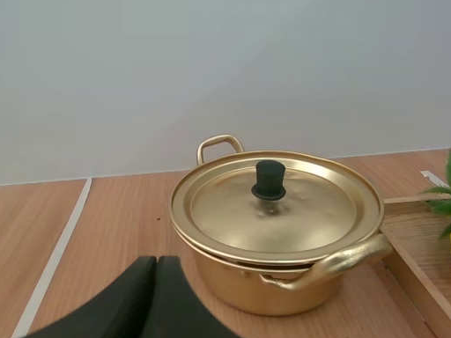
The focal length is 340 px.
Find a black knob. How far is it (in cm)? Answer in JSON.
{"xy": [268, 180], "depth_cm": 27.0}
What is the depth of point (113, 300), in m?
0.084
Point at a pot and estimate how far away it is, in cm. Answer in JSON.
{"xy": [277, 275], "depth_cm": 22.2}
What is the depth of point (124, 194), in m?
0.455
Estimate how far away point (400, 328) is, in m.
0.251
